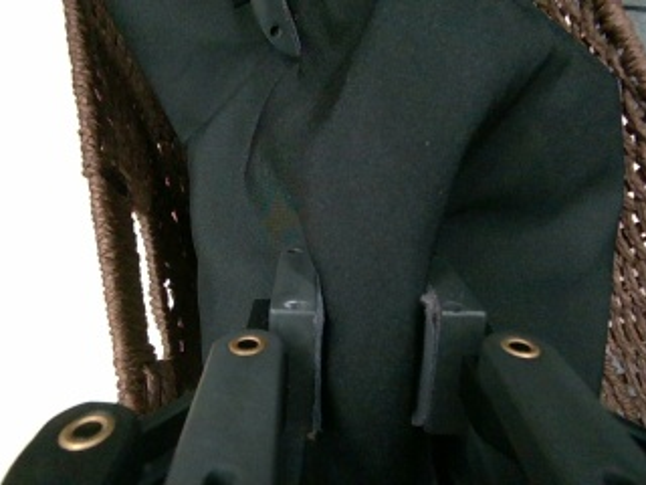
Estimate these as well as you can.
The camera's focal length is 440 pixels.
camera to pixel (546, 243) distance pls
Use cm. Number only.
10.5

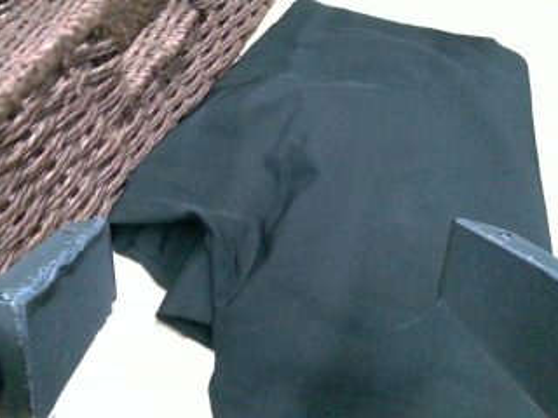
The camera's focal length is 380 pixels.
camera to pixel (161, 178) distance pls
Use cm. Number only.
21.7

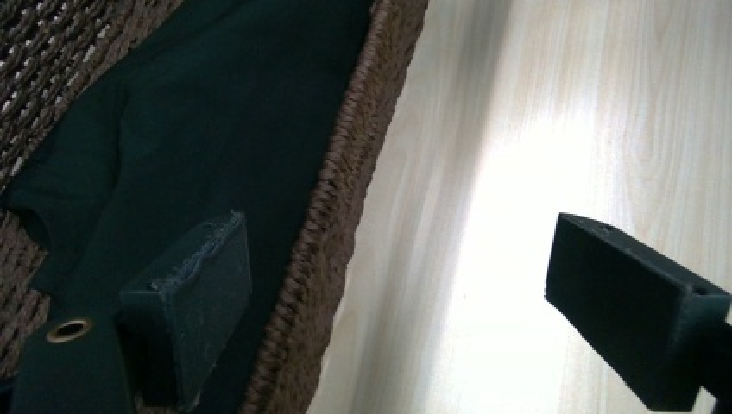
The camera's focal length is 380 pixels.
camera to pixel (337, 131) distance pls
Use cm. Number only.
14.0

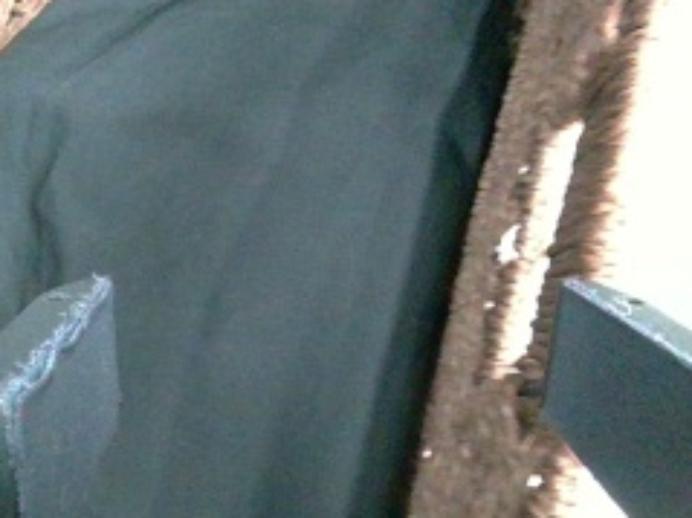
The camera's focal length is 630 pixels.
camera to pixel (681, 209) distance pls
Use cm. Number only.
27.3

